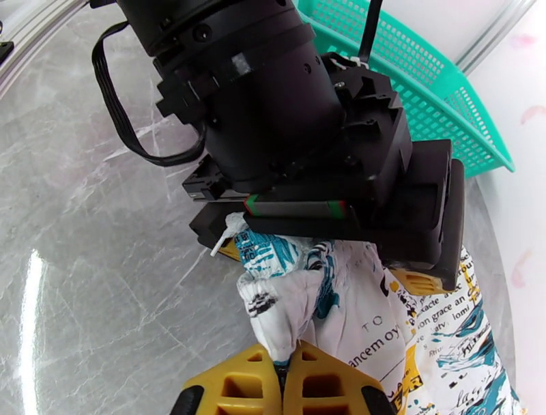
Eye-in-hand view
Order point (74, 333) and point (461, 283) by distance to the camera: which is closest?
Point (74, 333).
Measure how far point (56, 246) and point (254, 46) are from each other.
Approx. 16.9 cm.
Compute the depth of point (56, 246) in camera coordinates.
Approx. 13.9 cm.
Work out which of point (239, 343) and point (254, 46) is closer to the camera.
Point (254, 46).
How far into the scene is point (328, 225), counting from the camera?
Approx. 8.9 cm.
